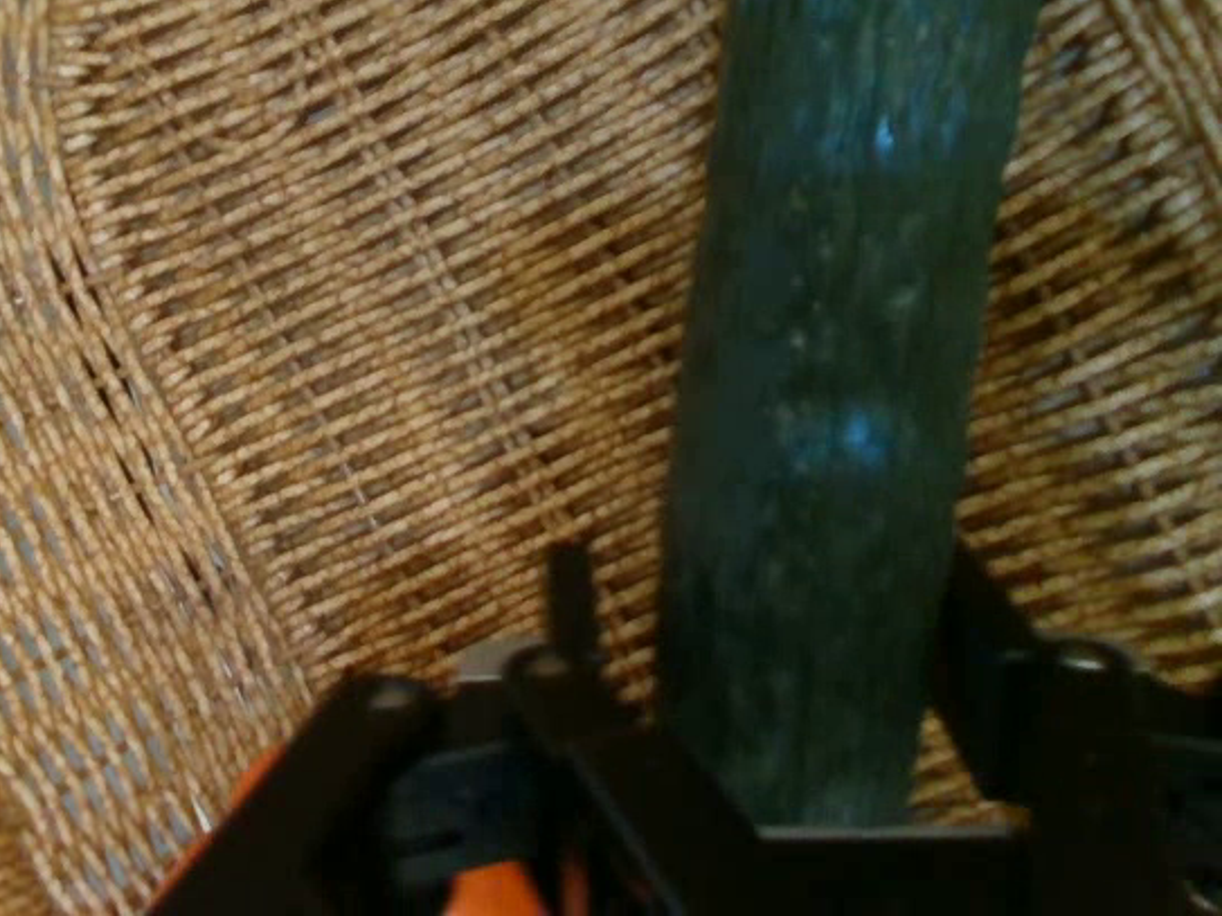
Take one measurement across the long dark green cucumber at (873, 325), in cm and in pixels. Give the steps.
Real span: about 3.9 cm
Edges: (689, 300), (981, 340)
Span in pixels = sqrt((981 - 689)^2 + (340 - 300)^2) = 295 px
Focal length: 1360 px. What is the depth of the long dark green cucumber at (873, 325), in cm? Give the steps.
Distance from the camera = focal length * real span / span in pixels = 1360 * 3.9 / 295 = 18.0 cm
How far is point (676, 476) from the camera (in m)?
0.193
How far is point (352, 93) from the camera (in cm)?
23.8
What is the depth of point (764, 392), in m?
0.179
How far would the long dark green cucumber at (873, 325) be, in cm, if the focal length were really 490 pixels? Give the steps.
Distance from the camera = focal length * real span / span in pixels = 490 * 3.9 / 295 = 6.5 cm
